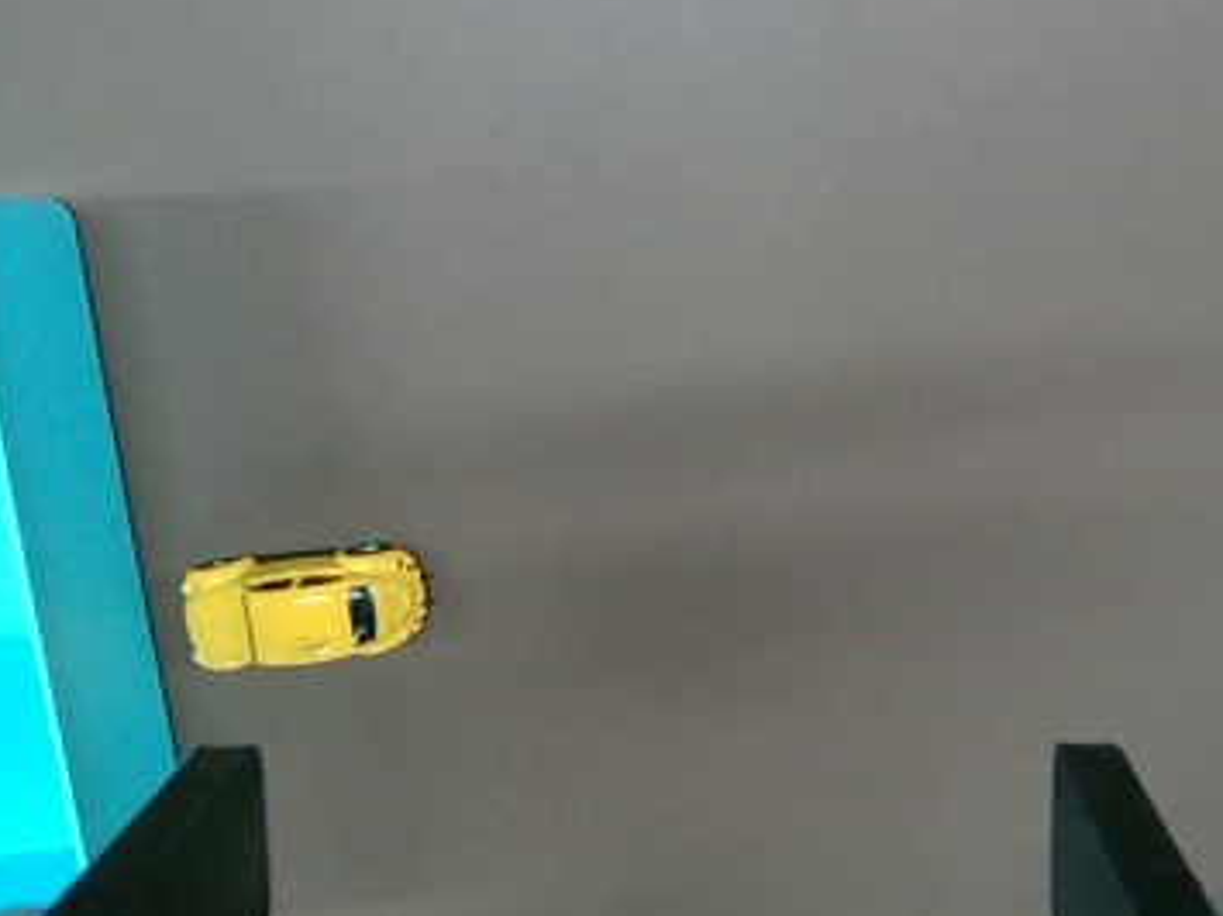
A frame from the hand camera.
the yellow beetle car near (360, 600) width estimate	5cm
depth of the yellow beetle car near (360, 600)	58cm
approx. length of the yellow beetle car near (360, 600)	11cm
